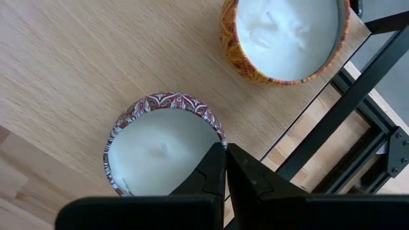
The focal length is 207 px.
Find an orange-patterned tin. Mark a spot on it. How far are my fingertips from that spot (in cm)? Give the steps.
Where the fingertips would meet: at (228, 150), depth ≈ 10.9 cm
Orange-patterned tin: at (288, 38), depth ≈ 10.5 cm
Forward = object depth − fingertip depth = 10.5 − 10.9 = -0.4 cm
Right of the fingertips ≈ 3.0 cm
Down from the fingertips ≈ -5.8 cm
Straight-line distance = √(forward² + right² + down²) = √((-0.4)² + 3.0² + (-5.8)²) = 6.5 cm
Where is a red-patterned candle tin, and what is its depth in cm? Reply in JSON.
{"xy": [162, 150], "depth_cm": 10.8}
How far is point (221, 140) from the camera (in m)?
0.10
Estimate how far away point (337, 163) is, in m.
0.33
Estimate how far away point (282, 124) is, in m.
0.14
